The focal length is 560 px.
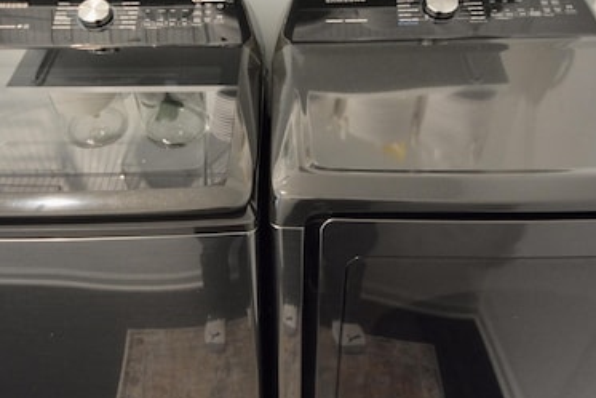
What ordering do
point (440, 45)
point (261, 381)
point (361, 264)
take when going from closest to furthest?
point (361, 264), point (261, 381), point (440, 45)

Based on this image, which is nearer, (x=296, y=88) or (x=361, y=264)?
(x=361, y=264)

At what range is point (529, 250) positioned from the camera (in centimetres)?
77

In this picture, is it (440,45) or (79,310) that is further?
(440,45)

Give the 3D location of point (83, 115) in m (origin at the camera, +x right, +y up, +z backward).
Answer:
(-0.37, 0.14, -0.94)

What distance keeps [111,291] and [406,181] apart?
17.3 inches

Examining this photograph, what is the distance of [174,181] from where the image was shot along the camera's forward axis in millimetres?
762

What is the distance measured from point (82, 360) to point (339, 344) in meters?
0.41

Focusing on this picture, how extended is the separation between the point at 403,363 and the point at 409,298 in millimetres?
147

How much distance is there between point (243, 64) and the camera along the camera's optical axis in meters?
1.09

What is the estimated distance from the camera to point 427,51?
3.60 ft

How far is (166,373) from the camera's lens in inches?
35.0

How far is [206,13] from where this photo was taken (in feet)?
3.89

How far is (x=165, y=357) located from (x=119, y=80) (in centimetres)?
53

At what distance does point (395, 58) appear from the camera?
1.07m

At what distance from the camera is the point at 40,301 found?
0.79 meters

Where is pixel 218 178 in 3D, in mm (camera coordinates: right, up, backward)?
(-111, 28, -760)

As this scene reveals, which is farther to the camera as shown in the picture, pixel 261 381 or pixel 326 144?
pixel 261 381

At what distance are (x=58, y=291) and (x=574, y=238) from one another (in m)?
0.72

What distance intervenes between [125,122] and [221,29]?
0.36m

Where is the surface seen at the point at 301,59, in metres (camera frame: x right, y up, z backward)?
(0.00, 0.26, -1.07)

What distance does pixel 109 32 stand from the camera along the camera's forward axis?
45.7 inches

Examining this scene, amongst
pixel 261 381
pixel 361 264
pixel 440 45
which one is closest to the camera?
pixel 361 264
